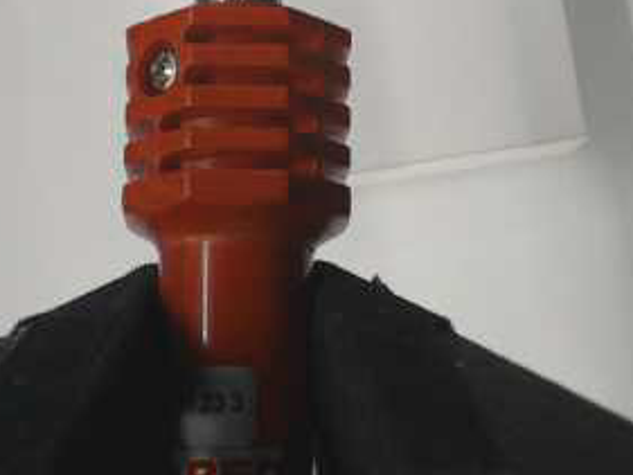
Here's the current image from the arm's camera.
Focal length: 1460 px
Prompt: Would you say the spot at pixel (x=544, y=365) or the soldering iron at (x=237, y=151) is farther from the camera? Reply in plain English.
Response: The farther one is the spot at pixel (x=544, y=365).

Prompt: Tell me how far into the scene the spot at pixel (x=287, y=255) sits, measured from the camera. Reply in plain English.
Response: It's about 14.8 cm away.

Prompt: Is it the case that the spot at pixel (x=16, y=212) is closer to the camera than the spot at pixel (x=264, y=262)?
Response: no

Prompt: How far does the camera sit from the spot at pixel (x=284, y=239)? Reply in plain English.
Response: Maybe 14.8 cm.

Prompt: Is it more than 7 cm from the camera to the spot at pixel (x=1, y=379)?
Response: yes

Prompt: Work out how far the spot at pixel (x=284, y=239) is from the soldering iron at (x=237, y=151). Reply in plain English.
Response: About 1.0 cm.

